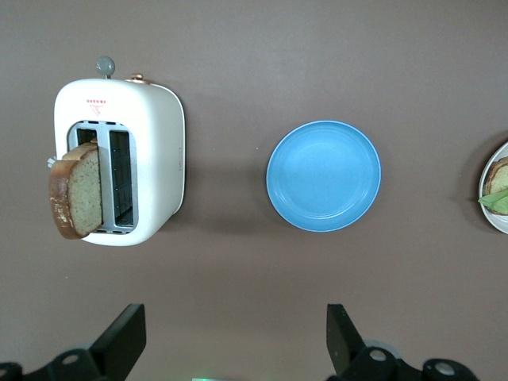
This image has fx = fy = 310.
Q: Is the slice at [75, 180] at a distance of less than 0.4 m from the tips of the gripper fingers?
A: Yes
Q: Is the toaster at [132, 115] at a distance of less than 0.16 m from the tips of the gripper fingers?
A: No
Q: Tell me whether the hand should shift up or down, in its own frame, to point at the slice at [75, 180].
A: Up
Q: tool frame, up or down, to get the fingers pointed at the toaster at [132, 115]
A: Up
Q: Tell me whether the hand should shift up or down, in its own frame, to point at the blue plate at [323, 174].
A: Up
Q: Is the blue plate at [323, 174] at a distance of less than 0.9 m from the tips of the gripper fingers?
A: Yes
